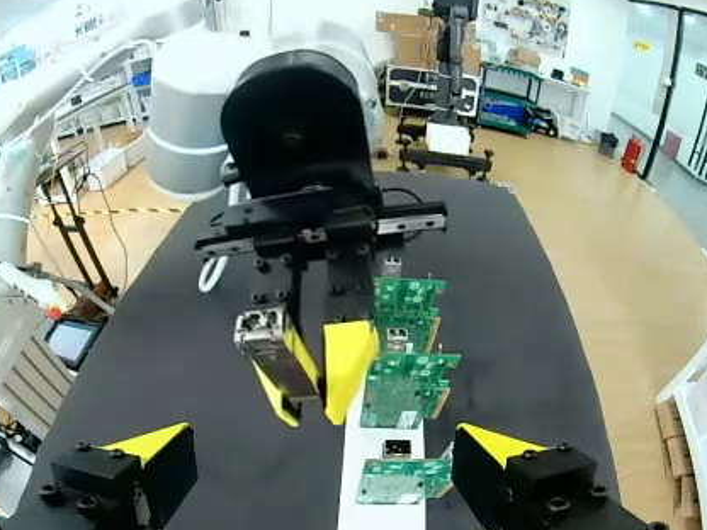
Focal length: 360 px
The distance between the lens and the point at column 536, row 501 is 0.058 metres.
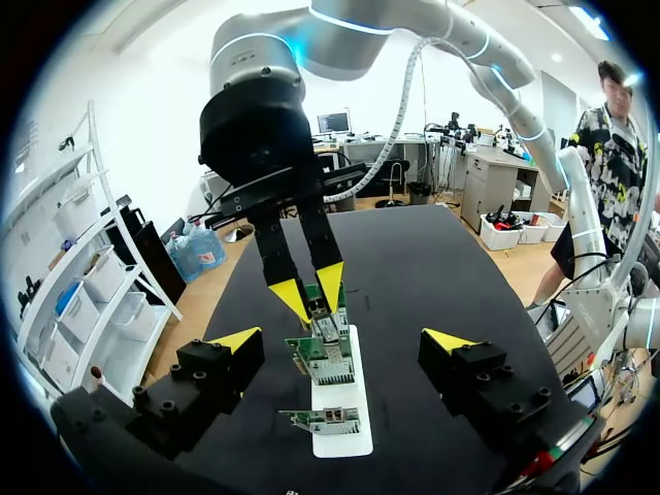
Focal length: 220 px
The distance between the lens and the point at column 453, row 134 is 1.900 metres.
